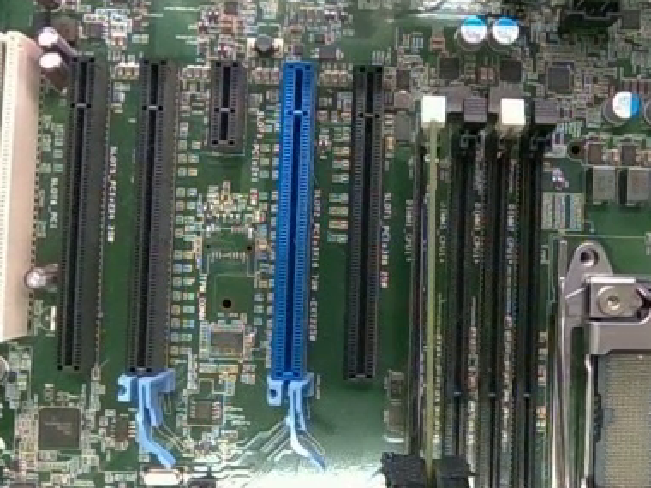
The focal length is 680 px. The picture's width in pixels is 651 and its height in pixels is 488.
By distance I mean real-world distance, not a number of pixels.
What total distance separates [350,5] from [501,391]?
0.405 feet

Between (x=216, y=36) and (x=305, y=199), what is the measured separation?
0.186 feet

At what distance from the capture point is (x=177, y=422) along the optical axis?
20.4cm

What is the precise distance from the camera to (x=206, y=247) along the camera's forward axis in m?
0.203

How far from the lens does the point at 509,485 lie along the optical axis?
195mm

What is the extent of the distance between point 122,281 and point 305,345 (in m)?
0.057

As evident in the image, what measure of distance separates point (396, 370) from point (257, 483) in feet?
0.171

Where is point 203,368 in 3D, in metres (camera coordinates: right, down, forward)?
(-0.035, 0.036, 0.203)

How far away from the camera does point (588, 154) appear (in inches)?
7.69

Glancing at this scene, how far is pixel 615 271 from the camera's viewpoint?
19.4 cm

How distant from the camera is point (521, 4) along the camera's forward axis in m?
0.198

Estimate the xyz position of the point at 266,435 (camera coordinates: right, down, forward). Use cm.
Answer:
(-1.7, 5.6, 20.1)

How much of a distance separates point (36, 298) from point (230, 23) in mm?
99

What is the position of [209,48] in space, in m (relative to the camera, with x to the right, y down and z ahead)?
(-0.034, -0.059, 0.204)

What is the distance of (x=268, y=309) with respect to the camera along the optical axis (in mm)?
202

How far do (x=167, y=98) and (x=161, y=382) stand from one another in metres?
0.082

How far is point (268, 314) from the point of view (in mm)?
202

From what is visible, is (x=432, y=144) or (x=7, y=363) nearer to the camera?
(x=432, y=144)

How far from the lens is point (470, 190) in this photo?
7.72 inches
